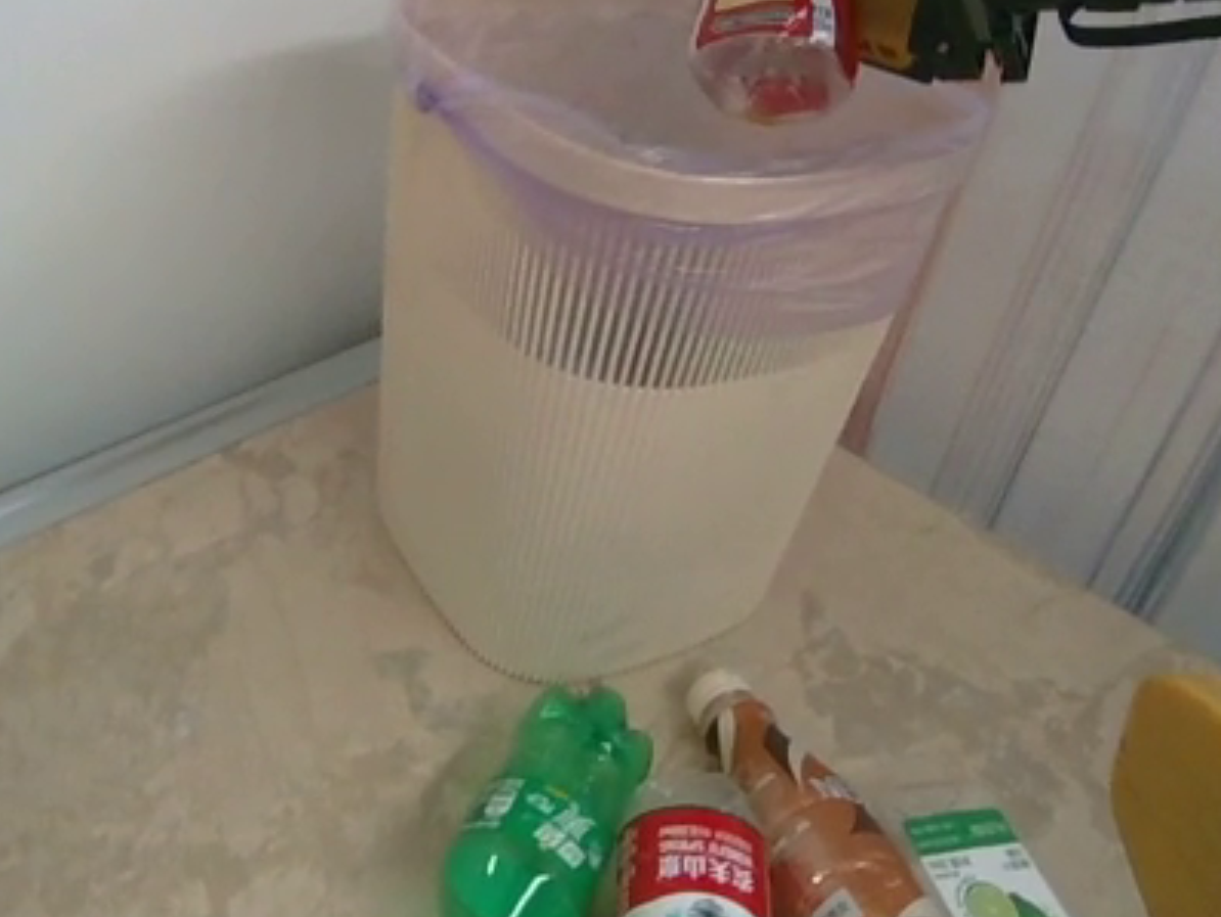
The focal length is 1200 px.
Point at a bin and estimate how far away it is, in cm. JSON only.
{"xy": [645, 289], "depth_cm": 48.3}
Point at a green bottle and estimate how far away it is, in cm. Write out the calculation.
Location: (529, 857)
Edge pixels: (462, 833), (593, 887)
Apparent span = sqrt((593 - 462)^2 + (887 - 833)^2) = 142 px
Actual span: about 5.5 cm
Depth = focal length * actual span / apparent span = 1200 * 5.5 / 142 = 46.5 cm
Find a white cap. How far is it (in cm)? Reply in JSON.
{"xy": [713, 682], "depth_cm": 59.8}
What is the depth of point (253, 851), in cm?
51.2
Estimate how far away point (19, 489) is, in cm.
68.3
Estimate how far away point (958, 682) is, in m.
0.66
